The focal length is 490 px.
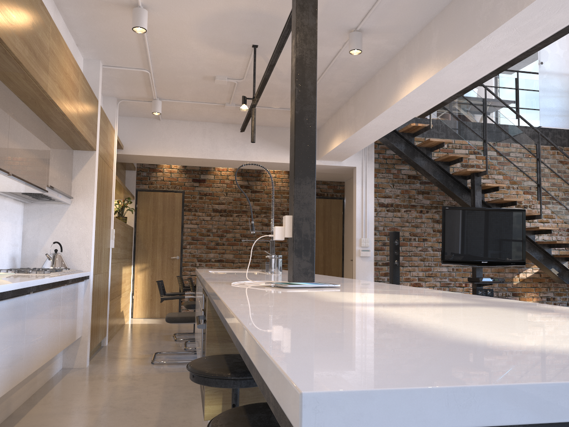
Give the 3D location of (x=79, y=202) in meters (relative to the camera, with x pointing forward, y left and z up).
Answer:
(4.56, 1.90, 0.17)

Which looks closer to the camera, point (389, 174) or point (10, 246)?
point (10, 246)

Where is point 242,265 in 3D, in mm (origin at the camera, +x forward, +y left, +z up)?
(8490, 723, -765)

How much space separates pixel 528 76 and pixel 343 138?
5.72m

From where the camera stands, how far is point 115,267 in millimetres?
6112

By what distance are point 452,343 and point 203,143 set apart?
6.37 m

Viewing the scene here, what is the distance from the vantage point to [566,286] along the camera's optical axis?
769 centimetres

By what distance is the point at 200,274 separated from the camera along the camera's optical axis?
3103 millimetres

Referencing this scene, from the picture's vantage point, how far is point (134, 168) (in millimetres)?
7979

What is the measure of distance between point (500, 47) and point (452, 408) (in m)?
3.37

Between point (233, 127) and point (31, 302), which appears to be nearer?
point (31, 302)

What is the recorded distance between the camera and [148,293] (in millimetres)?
8140

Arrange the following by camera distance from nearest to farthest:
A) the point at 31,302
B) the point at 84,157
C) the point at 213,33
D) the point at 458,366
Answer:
the point at 458,366 → the point at 31,302 → the point at 213,33 → the point at 84,157

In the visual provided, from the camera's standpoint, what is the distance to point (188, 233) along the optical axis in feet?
27.4

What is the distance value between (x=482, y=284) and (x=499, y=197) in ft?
5.87

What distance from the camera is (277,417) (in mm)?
532

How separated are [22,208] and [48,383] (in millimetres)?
1575

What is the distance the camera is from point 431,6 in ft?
11.8

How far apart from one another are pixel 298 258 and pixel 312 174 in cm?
37

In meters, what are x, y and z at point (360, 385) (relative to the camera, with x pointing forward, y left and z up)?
(0.42, -0.06, -0.14)

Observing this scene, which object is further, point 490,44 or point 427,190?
point 427,190

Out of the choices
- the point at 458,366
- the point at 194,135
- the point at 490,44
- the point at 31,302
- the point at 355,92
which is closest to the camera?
the point at 458,366

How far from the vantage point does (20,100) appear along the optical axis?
122 inches
